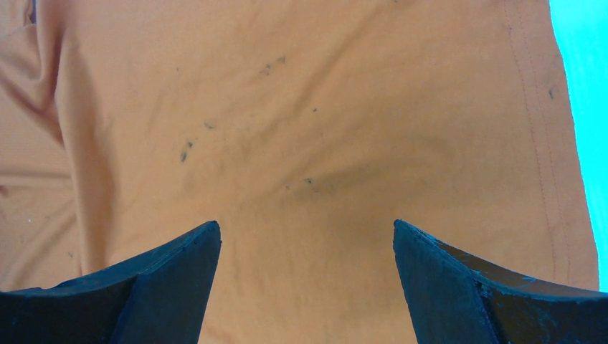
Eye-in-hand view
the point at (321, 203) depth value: 20.7 cm
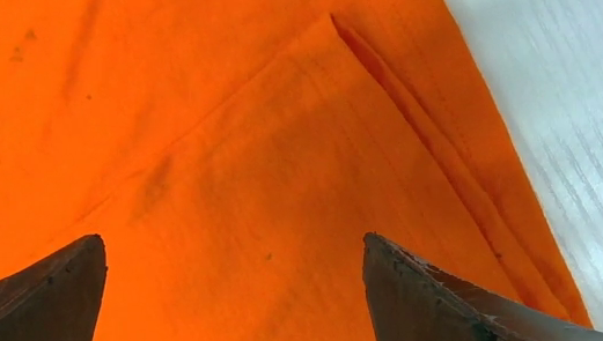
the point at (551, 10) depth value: 15.5 cm
